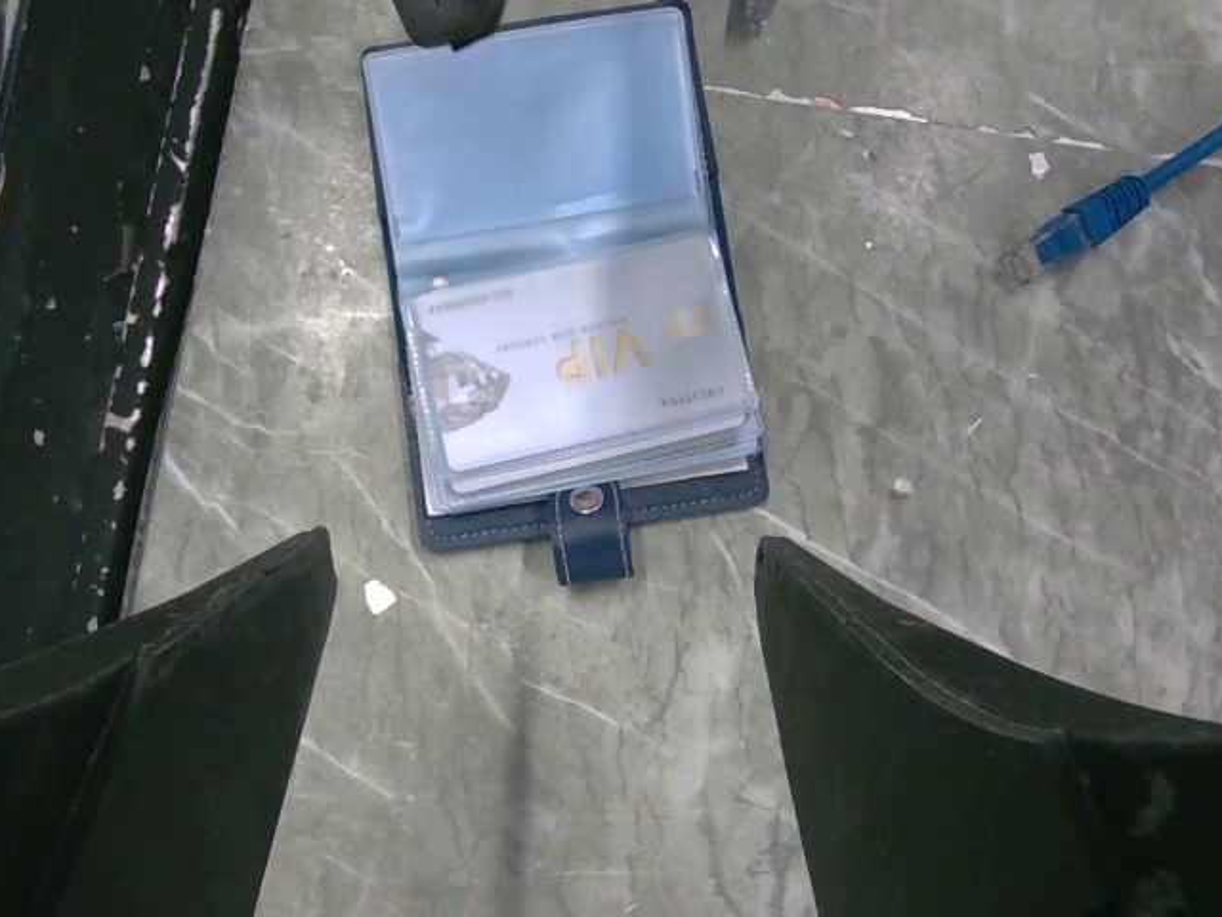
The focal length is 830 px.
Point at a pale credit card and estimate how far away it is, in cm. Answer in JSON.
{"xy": [581, 354], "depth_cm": 23.8}
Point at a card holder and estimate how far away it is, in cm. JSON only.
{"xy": [592, 180], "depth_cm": 24.5}
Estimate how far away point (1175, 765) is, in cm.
4.6
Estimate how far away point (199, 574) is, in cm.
24.7
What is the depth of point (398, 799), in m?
0.242
